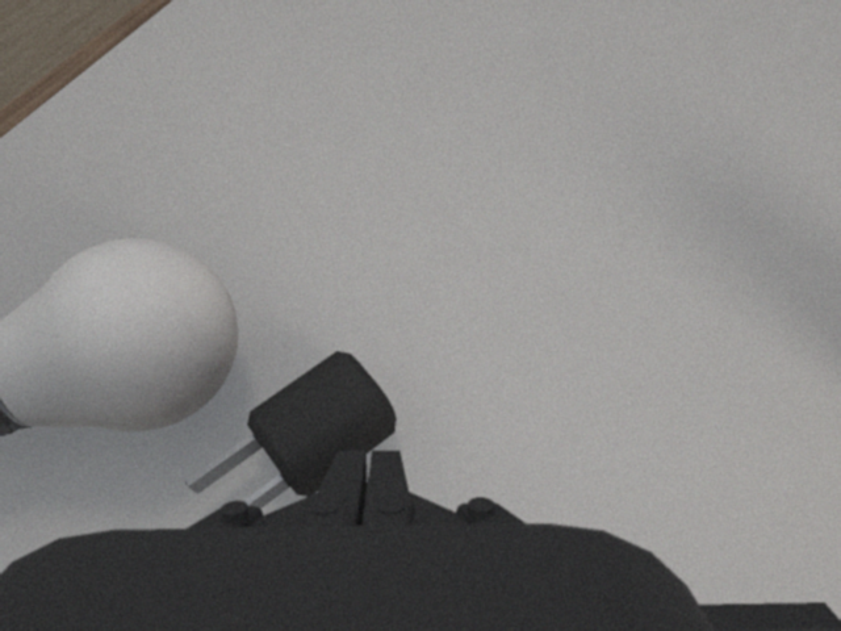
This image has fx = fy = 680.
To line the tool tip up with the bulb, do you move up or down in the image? up
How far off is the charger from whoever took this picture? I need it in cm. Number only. 15.4
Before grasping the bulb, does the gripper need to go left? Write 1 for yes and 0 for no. 1
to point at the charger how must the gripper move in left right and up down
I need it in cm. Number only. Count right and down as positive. -1.4, -0.7
